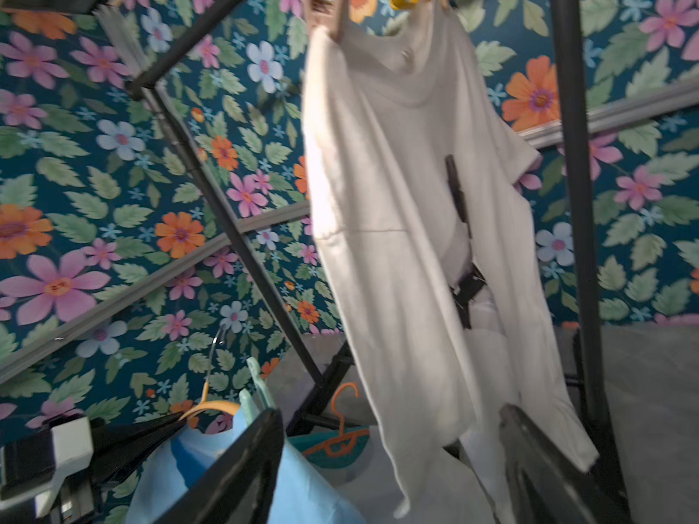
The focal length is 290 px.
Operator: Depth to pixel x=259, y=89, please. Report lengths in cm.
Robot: 67.6
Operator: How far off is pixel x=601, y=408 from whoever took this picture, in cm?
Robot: 36.3
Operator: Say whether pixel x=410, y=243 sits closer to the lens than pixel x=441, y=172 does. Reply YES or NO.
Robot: YES.
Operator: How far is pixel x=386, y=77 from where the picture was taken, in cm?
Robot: 23.1
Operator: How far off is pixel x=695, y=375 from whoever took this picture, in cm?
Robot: 40.5
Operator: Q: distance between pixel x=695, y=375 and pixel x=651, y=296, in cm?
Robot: 13.5
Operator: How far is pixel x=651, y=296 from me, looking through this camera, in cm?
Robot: 48.4
